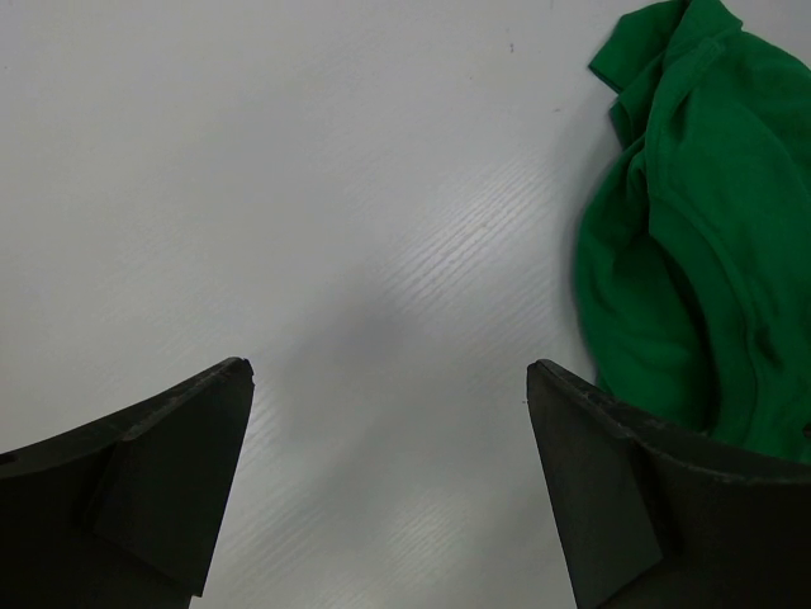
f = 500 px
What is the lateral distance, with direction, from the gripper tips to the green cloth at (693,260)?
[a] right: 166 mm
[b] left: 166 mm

a

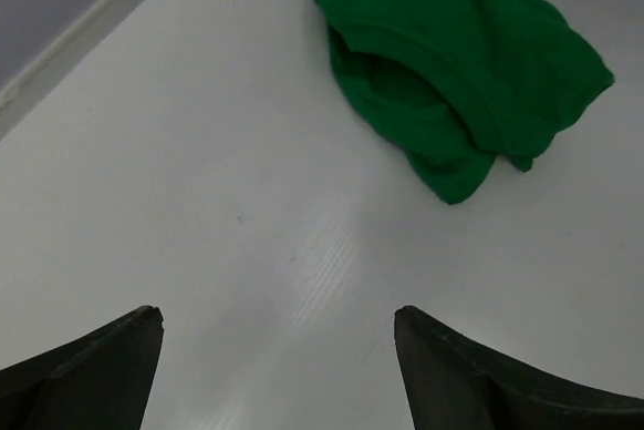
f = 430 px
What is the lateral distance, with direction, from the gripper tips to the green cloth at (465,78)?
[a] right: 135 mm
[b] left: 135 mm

a

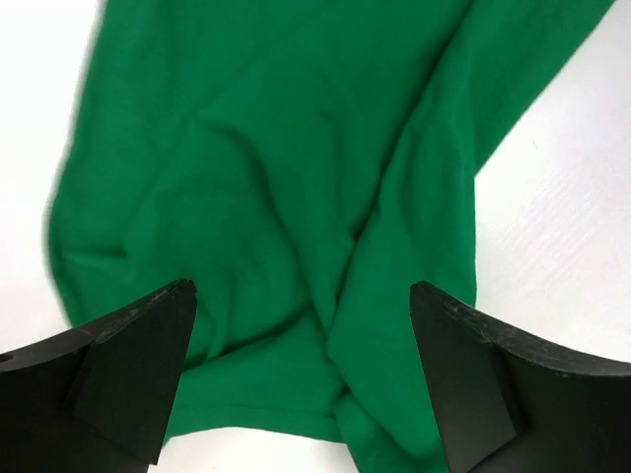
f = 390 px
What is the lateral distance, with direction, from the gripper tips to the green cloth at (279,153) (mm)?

Left: 16 mm

